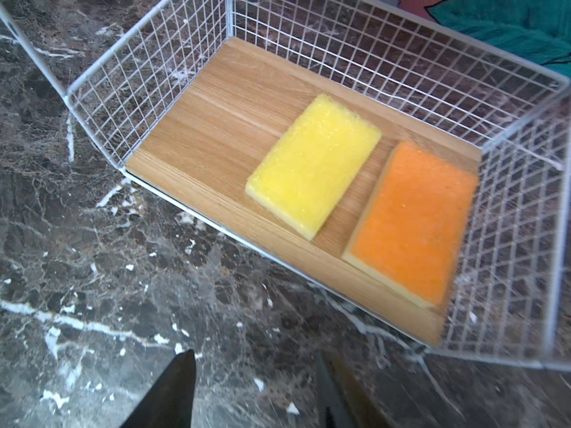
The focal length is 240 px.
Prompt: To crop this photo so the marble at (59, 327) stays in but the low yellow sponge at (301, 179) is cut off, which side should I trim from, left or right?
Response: right

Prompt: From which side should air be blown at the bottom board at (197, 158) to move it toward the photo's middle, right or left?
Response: left

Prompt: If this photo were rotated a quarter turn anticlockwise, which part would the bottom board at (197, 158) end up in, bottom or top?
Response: bottom

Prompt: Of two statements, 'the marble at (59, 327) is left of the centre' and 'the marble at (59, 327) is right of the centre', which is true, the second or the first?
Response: the first

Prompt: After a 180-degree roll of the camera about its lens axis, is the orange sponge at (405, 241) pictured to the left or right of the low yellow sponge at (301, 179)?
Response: left

